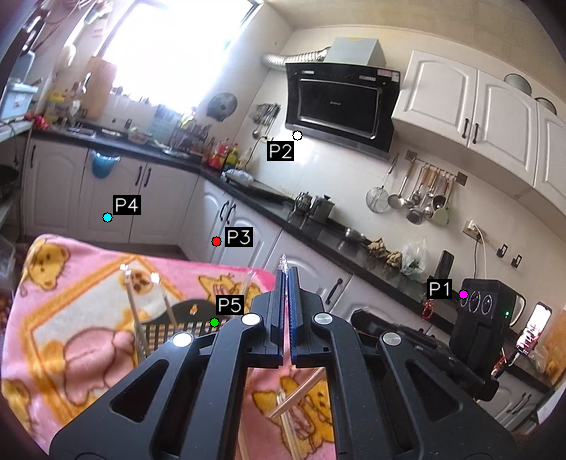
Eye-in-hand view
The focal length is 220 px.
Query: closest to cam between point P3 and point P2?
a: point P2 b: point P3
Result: b
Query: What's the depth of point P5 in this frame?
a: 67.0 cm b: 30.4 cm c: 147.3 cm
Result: b
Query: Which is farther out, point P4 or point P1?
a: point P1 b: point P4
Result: b
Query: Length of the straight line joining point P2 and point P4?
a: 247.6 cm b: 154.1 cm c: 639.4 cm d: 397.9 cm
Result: b
